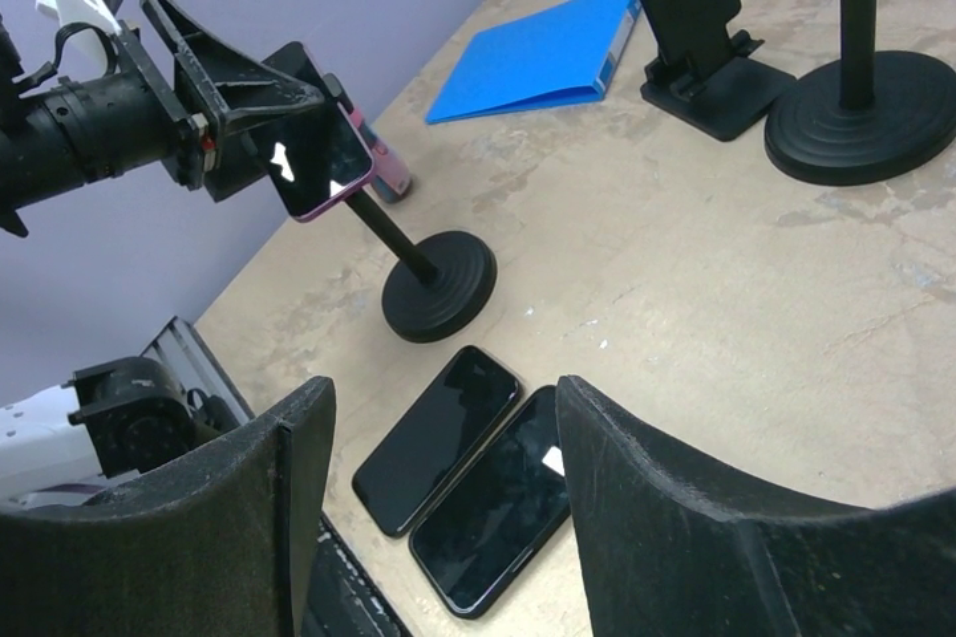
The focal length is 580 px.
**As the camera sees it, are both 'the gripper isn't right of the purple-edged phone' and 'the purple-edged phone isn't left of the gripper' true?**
no

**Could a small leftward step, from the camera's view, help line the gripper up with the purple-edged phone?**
yes

